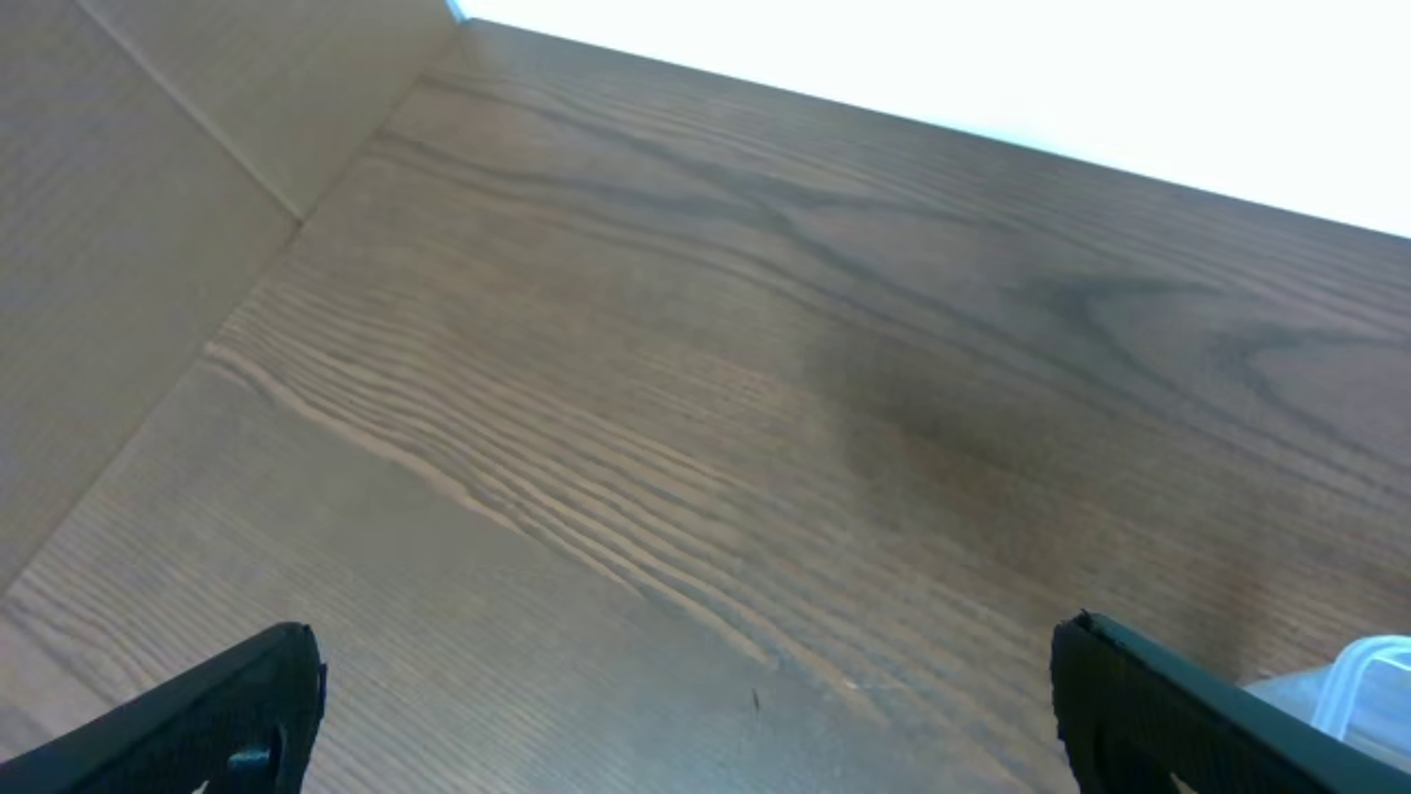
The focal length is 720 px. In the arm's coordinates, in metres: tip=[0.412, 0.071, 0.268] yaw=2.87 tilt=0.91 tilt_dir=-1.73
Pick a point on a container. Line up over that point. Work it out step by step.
Container: at (1350, 695)
Going straight down, the gripper lands at: (791, 718)
Gap right in the picture: about 0.179 m
Gap up in the picture: about 0.003 m
Picture right, in the arm's axes = (cos(yaw), sin(yaw)) = (cos(2.87), sin(2.87)) = (-0.963, 0.268)
Picture up, in the arm's axes = (-sin(yaw), cos(yaw)) = (-0.268, -0.963)
Move = gap right * picture right + gap up * picture up = 0.179 * (-0.963, 0.268) + 0.003 * (-0.268, -0.963) = (-0.173, 0.045) m
New position = tip + move = (0.412, 0.071) + (-0.173, 0.045) = (0.239, 0.116) m
Distance to move = sqrt((-0.173)^2 + 0.045^2) = 0.179 m
Lined up before moving (within 0.02 m)? 0.179 >= 0.02, so no
